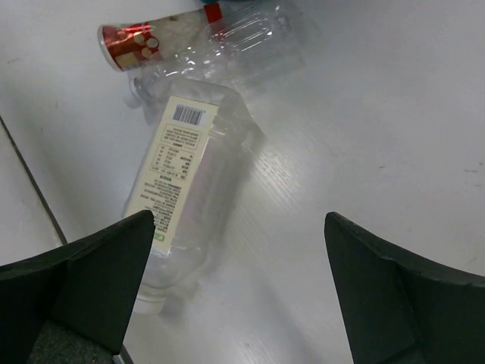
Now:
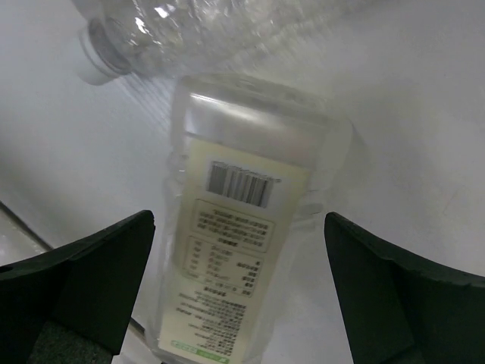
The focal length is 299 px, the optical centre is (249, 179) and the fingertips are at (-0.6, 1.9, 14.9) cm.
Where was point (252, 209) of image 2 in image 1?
[192, 126]
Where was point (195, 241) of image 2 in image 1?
[161, 146]
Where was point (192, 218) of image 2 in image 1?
[162, 133]
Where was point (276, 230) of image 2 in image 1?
[201, 136]
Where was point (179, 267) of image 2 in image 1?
[149, 164]
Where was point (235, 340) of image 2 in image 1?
[171, 216]
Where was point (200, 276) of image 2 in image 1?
[159, 168]
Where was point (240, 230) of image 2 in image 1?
[184, 137]
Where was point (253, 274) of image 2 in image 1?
[188, 163]
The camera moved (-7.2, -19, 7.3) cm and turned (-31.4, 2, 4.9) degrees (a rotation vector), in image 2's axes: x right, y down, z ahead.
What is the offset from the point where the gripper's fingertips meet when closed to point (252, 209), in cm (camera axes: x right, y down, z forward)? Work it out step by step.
Same point in image 1: (192, 126)
Lens distortion: small
Corrected for the turn = (192, 126) rotated by (31.4, -2, -4.9) degrees = (147, -78)
Parallax in y = -78 - 209 = -287 px
Pixels from centre = -78 - 179 = -257 px
Depth = (focal length * move down - pixels from centre * move ahead) / parallax = (299 * (-19) - (-257) * 7.3) / (-287) = (-5681 - (-1876.1)) / (-287) = -3804.9 / (-287) = 13.3 cm
Right of the camera = (x - centre x) * depth / focal length = (252 - 249) * 13.3 / 299 = 0.1 cm
Down from the camera = (y - centre y) * depth / focal length = (209 - 179) * 13.3 / 299 = 1.3 cm
Offset = (right, down, depth) - fingertips = (0.1, 1.3, 13.3) - (-0.6, 1.9, 14.9) = (0.7, -0.6, -1.6) cm
Between the fingers? maybe
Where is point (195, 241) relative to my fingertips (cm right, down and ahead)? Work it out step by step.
Same point in image 1: (161, 146)
Lens distortion: small
Corrected for the turn = (161, 146) rotated by (31.4, -2, -4.9) degrees = (114, -42)
Parallax in y = -42 - 241 = -283 px
Pixels from centre = -42 - 179 = -221 px
Depth = (focal length * move down - pixels from centre * move ahead) / parallax = (299 * (-19) - (-221) * 7.3) / (-283) = (-5681 - (-1613.3)) / (-283) = -4067.7 / (-283) = 14.4 cm
Right of the camera = (x - centre x) * depth / focal length = (195 - 249) * 14.4 / 299 = -2.6 cm
Down from the camera = (y - centre y) * depth / focal length = (241 - 179) * 14.4 / 299 = 3.0 cm
Offset = (right, down, depth) - fingertips = (-2.6, 3.0, 14.4) - (-0.6, 1.9, 14.9) = (-2.0, 1.1, -0.5) cm
Between the fingers? yes
